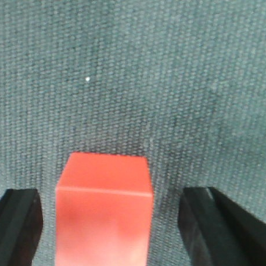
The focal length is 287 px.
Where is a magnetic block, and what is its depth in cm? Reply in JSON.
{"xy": [104, 214], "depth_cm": 9.9}
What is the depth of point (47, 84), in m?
0.119
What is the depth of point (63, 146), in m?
0.127
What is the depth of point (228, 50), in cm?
10.9
